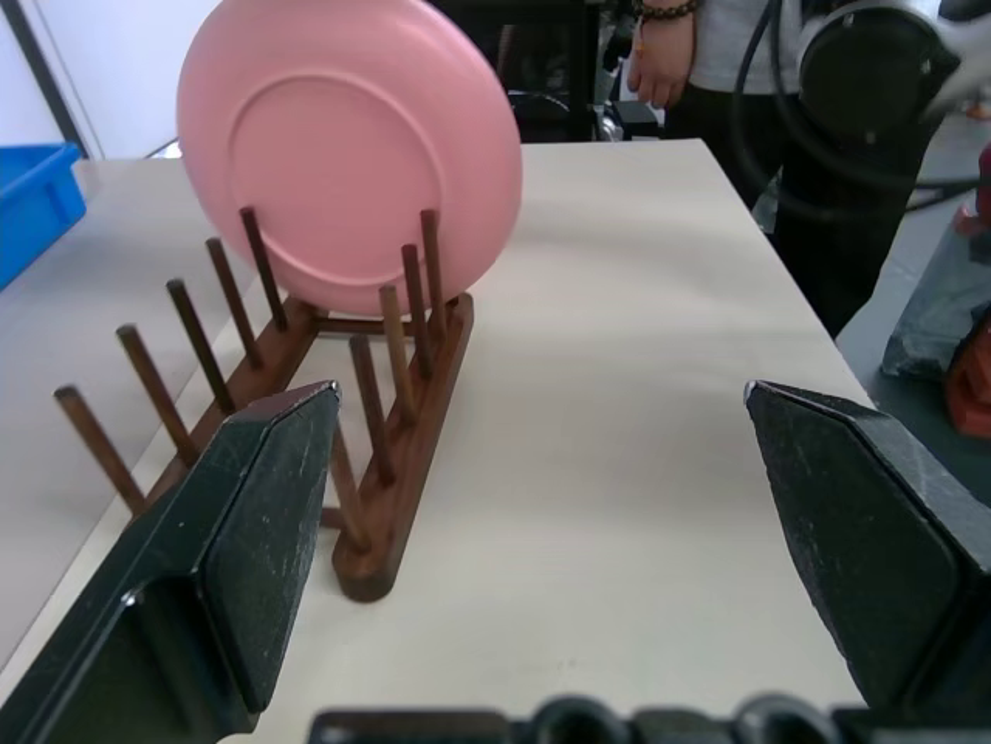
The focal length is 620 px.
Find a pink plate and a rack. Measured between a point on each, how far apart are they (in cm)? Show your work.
Pink plate: pixel (349, 148), depth: about 30.9 cm
Rack: pixel (406, 465), depth: about 29.0 cm
Gap in the image plane: about 16.1 cm
Depth gap = 30.9 - 29.0 = 1.9 cm
Straight-line distance = sqrt(gap in the image plane^2 + depth gap^2) = sqrt(16.1^2 + 1.9^2) = 16.2 cm
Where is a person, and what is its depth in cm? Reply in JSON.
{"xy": [682, 37], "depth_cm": 78.0}
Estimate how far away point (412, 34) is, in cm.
27.3
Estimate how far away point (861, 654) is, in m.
0.073
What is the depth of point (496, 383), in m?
0.357
